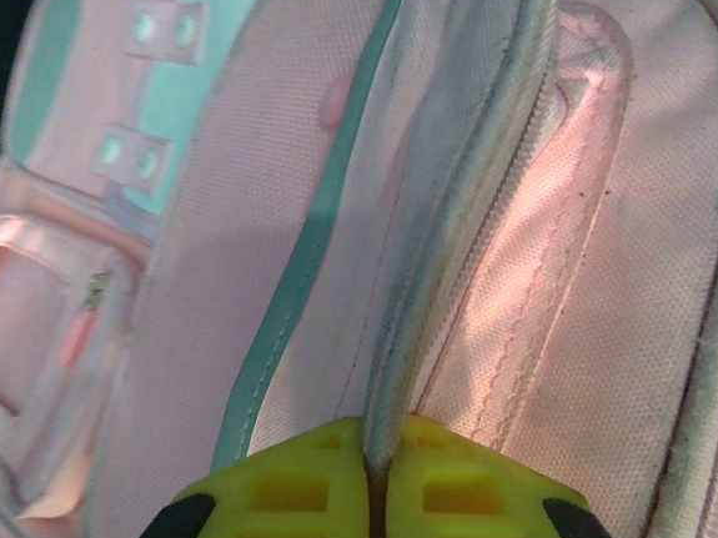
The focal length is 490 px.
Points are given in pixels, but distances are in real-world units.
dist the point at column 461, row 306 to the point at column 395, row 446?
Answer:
Roughly 0.030 m.
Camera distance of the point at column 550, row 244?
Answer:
Roughly 0.101 m.
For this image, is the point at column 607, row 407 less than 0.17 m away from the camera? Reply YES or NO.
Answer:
YES.
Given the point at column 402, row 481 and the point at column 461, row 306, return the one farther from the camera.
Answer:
The point at column 461, row 306.
